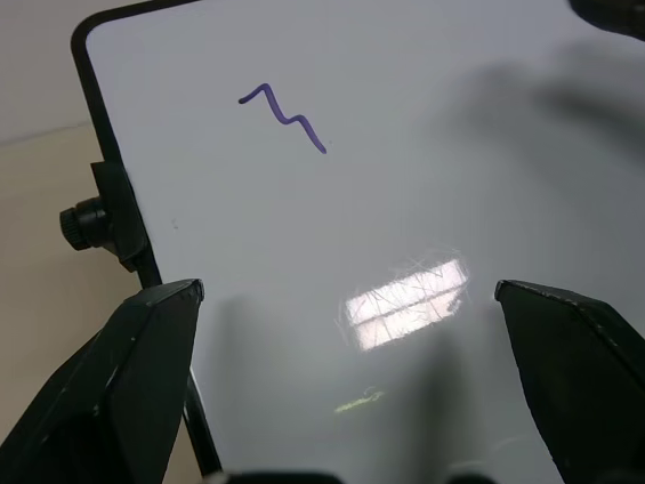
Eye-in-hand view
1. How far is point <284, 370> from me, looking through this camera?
~11.6 centimetres
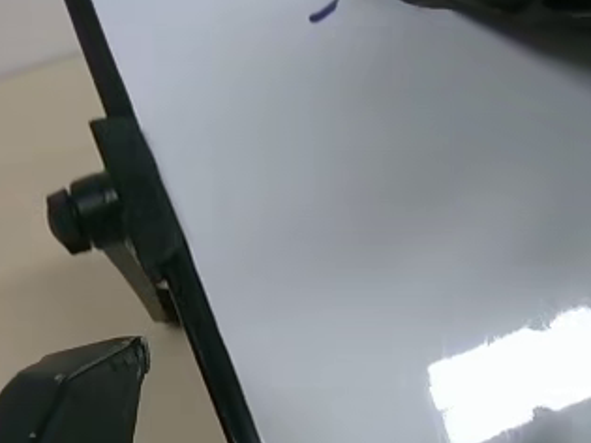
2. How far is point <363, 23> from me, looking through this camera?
~15.7 centimetres
